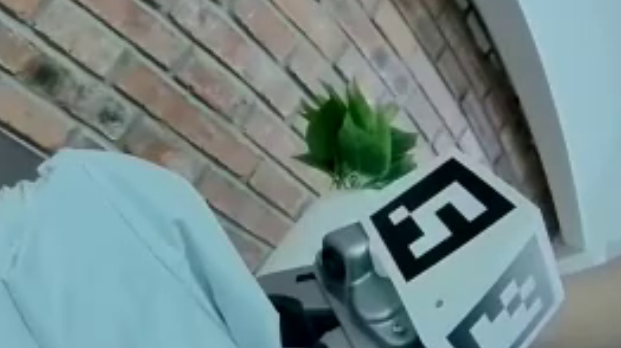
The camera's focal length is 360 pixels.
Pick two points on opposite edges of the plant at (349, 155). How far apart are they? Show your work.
Physical span ≈ 9.6 cm
Endpoints: (333, 184), (377, 106)
Span in pixels = √((377 - 333)² + (184 - 106)²) = 90 px
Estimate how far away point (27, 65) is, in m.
0.384
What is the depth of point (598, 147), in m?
0.865
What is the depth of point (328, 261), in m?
0.172
